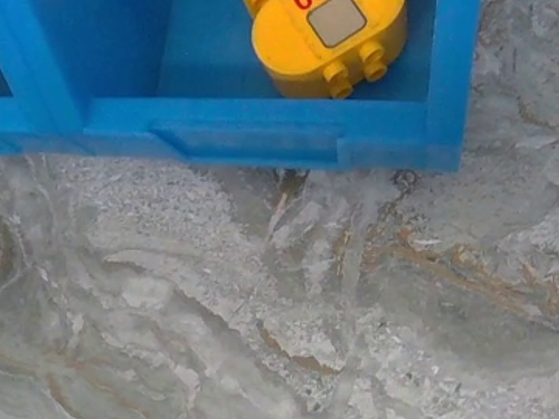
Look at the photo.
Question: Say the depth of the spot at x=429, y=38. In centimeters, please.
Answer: 26.9 cm

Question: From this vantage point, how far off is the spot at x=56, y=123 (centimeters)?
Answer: 23.4 cm

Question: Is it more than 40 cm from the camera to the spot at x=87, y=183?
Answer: no

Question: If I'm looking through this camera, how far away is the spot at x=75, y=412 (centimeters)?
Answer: 26.6 cm

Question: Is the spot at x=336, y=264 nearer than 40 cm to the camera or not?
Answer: yes

